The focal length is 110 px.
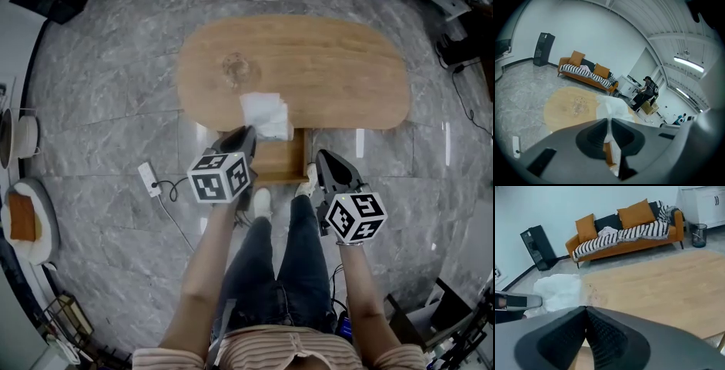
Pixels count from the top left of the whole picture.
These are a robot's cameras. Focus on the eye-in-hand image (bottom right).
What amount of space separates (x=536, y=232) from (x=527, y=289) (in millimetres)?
1262

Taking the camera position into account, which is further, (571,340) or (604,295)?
(604,295)

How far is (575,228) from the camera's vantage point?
6.720 feet

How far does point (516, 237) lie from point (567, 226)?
1.606m

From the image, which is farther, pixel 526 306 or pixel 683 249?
pixel 683 249

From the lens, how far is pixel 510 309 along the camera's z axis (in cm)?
14.8

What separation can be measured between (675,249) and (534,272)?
308.8 centimetres

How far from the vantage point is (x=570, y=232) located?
83.44 inches

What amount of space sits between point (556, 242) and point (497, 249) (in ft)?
4.989

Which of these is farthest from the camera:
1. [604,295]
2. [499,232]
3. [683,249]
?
[499,232]

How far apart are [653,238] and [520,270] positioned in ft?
10.263

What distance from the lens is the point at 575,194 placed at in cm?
161.4

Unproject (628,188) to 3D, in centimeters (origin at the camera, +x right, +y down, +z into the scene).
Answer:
(37.5, -144.3, 149.7)

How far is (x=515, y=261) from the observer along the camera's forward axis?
224.1cm

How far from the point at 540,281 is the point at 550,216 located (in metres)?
2.419

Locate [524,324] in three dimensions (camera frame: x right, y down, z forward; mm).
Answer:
(-67, 43, 76)

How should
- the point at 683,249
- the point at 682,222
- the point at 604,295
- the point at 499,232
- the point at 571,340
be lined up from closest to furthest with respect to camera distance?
the point at 571,340, the point at 604,295, the point at 682,222, the point at 683,249, the point at 499,232

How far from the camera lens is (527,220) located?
199.6 cm

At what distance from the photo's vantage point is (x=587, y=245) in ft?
5.459

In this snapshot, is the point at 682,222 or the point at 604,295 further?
the point at 682,222

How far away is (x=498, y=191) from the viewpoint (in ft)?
4.647

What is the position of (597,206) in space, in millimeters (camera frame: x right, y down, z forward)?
(-188, -1280, 1733)

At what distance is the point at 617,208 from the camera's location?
1.729 metres
